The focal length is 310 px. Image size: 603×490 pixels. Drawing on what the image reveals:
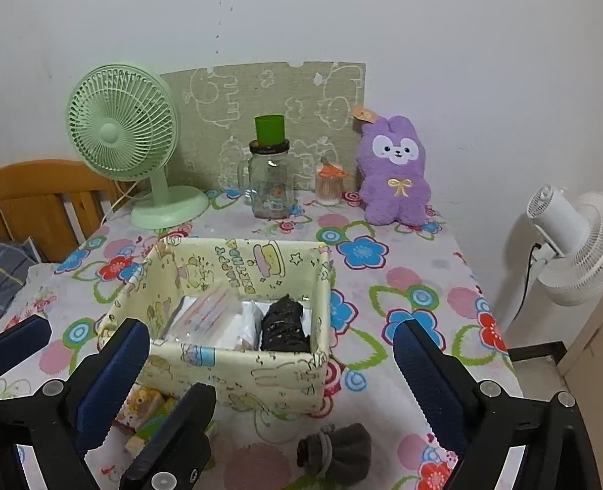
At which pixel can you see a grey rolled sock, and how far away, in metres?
[336,448], 0.208 metres

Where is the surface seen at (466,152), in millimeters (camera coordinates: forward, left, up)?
(618, -382, 206)

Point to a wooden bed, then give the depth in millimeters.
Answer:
(31,202), 724 millimeters

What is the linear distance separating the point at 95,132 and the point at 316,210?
0.434m

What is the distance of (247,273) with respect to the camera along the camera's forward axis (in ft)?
1.163

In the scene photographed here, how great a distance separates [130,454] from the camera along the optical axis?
21.1cm

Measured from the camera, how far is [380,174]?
0.543 metres

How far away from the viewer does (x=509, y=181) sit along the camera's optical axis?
64.0cm

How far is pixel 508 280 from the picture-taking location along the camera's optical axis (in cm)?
80.1

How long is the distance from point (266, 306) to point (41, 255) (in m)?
0.978

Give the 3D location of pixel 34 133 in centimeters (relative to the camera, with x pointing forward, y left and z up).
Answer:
(62.0, 78.1, 33.0)

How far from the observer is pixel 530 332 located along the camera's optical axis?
0.954 meters

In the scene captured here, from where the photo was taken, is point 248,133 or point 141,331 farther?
point 248,133

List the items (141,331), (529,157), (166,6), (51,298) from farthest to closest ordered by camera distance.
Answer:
(529,157) > (166,6) > (51,298) > (141,331)

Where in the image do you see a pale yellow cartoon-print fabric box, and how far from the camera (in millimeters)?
(223,375), 226 millimeters

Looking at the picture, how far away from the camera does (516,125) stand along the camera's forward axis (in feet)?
1.851

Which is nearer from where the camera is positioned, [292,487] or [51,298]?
[292,487]

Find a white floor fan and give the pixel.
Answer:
[576, 242]

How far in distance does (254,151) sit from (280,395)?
0.402 metres

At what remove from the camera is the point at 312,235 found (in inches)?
21.06

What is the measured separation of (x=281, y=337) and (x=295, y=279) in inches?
2.98
